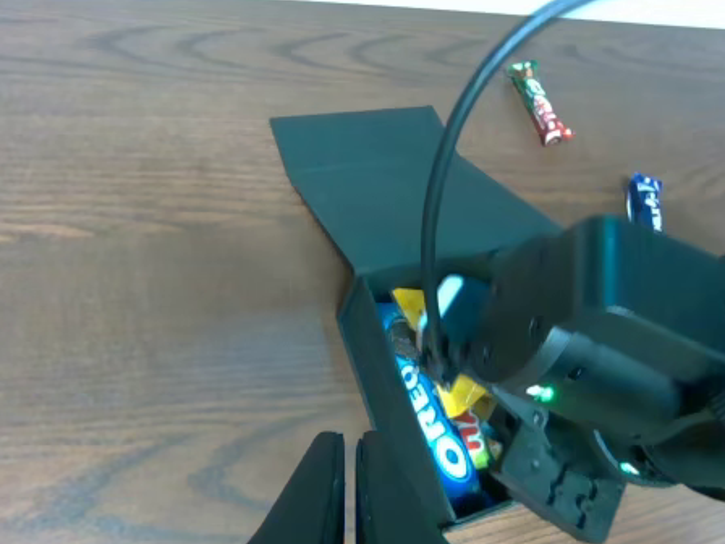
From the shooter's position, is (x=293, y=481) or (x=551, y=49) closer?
(x=293, y=481)

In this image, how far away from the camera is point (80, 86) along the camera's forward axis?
520 millimetres

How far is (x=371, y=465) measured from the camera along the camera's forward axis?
0.078 metres

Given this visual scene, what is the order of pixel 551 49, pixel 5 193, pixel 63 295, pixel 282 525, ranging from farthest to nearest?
pixel 551 49 > pixel 5 193 > pixel 63 295 > pixel 282 525

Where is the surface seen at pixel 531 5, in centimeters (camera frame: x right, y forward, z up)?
(25.0, 78.1, 39.5)

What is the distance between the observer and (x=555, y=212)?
587 mm

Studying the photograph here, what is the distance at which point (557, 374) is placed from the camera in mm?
164

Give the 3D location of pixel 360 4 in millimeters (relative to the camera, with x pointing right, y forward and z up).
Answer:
(-4, 696, 356)

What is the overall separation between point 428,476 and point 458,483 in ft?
0.131

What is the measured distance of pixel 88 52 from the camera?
0.546m

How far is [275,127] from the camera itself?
1.813 feet

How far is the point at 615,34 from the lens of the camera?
2.646 feet

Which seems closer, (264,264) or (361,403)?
(361,403)

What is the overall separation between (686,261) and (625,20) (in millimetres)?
850

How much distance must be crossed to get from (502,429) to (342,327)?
197mm

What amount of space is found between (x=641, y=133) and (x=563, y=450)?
0.583m

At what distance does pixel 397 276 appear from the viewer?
1.352ft

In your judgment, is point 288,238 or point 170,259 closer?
point 170,259

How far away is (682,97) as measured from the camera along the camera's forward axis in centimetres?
76.3

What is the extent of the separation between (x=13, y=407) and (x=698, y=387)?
408mm

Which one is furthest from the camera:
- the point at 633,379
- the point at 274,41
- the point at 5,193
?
the point at 274,41

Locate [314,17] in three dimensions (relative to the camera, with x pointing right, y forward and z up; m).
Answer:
(-0.061, 0.661, 0.323)

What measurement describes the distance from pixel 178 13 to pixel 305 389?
18.51 inches
